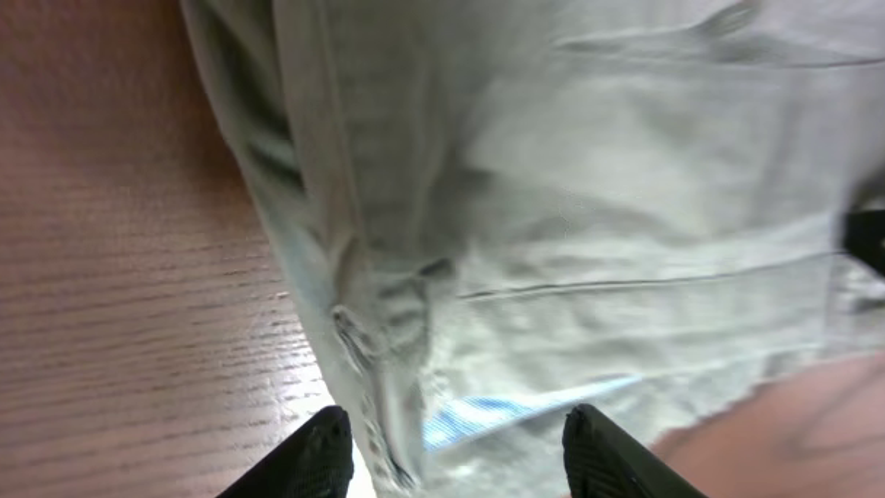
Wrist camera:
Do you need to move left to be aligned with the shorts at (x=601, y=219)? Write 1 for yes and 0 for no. 0
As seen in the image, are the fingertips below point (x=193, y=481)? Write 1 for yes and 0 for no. 0
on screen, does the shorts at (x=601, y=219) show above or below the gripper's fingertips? above
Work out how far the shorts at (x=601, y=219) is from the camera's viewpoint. 163mm
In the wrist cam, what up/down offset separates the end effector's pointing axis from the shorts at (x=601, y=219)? up: 14mm
